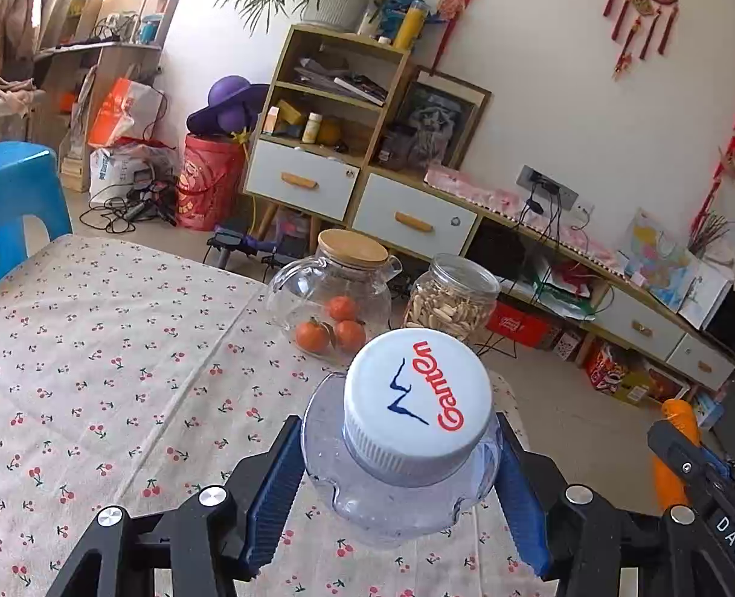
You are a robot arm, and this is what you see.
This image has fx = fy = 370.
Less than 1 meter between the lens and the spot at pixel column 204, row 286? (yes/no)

Yes.

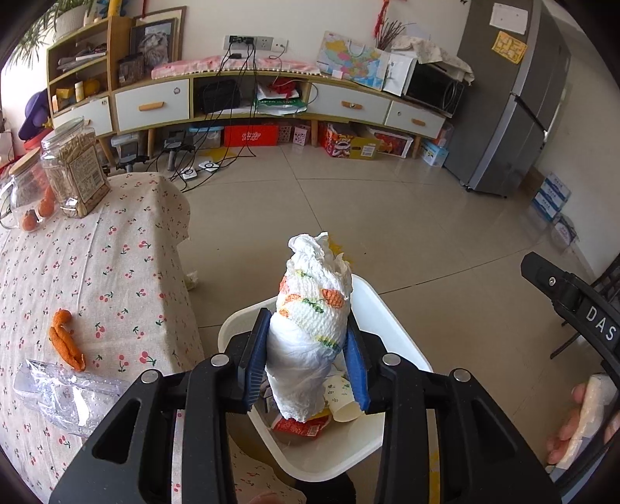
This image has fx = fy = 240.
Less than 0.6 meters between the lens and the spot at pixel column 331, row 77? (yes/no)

No.

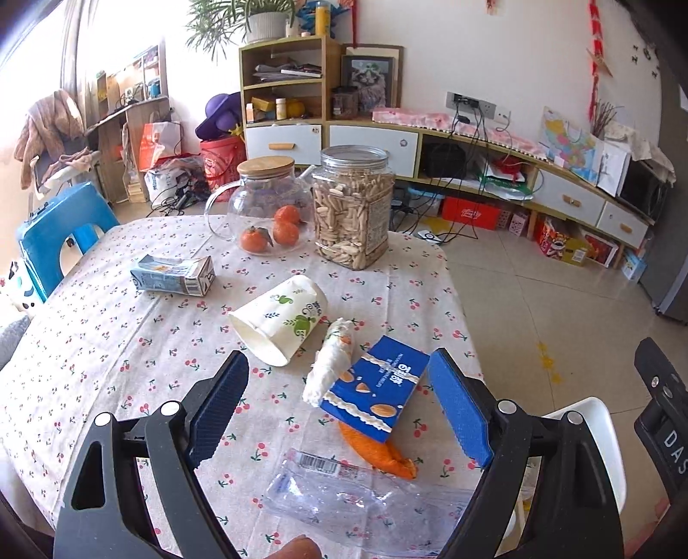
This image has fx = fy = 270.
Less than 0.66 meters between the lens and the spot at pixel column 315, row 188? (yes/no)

Yes.

